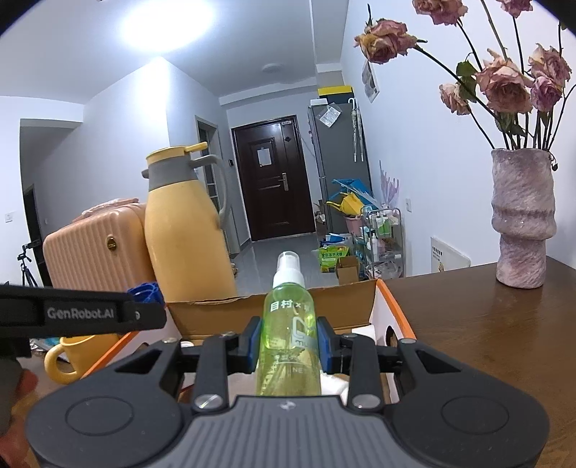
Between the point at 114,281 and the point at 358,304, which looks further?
the point at 114,281

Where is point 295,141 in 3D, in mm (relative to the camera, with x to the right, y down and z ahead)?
(109, -2042, 4297)

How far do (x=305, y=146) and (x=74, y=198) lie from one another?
12.135 feet

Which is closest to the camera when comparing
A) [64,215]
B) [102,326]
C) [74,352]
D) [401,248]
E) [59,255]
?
[102,326]

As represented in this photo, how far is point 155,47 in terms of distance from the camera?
6.181 feet

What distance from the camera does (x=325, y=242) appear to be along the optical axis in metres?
2.910

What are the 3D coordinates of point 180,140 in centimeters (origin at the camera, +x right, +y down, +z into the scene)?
(-122.1, -133.7, 262.1)

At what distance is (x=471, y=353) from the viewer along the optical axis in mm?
252

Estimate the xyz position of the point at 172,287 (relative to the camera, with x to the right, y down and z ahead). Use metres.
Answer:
(-0.194, 0.045, 0.418)

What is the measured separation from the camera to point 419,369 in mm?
68

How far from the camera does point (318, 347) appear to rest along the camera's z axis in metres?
0.122

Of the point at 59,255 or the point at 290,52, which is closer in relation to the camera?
the point at 59,255

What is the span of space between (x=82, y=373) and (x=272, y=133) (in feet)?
15.315

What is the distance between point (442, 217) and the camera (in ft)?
3.741

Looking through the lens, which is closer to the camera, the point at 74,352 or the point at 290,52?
the point at 74,352

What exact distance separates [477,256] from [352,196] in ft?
5.732

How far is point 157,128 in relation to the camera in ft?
7.659

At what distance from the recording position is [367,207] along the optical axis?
217.5cm

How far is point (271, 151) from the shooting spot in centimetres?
439.7

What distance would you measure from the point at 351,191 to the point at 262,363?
2587mm

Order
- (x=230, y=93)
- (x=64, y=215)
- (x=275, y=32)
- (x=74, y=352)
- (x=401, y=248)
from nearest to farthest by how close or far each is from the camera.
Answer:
(x=74, y=352), (x=401, y=248), (x=275, y=32), (x=64, y=215), (x=230, y=93)

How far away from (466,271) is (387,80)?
1.555 metres

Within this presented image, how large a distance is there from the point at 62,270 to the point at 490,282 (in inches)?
34.25
